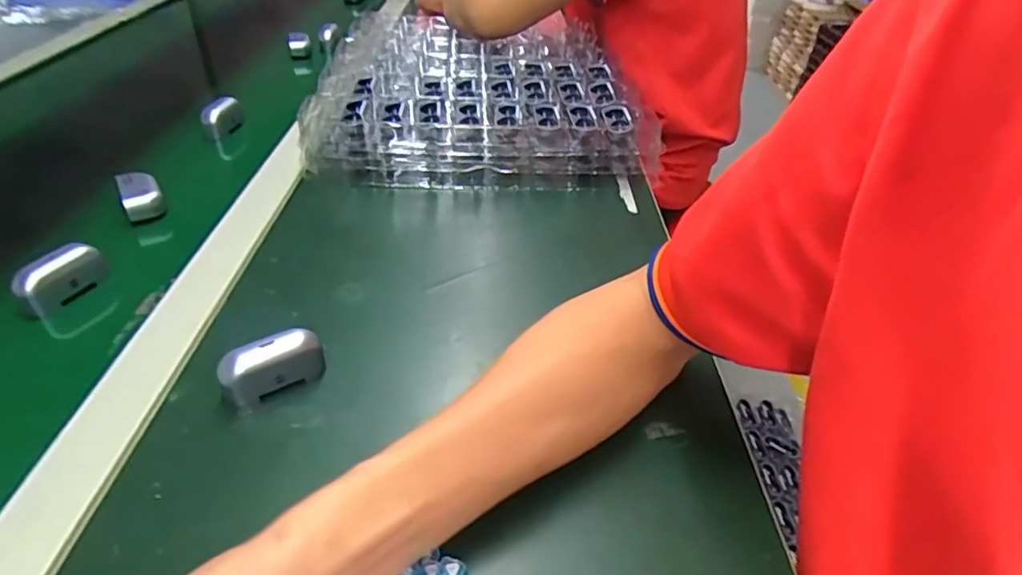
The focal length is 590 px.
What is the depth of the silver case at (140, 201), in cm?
51.3
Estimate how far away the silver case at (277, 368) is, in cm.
35.5
